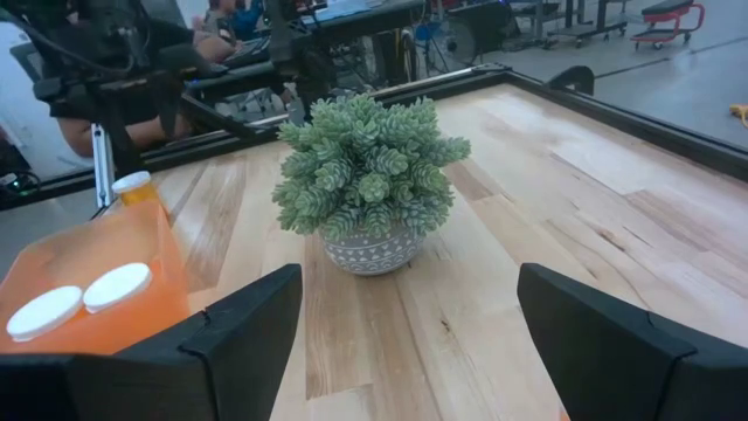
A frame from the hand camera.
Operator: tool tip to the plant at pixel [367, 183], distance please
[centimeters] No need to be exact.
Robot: 16 cm
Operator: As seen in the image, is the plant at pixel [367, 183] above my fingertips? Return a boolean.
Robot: true
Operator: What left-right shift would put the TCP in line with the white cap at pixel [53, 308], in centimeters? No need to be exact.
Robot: 24 cm left
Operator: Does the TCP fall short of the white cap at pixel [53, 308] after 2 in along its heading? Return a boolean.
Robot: true
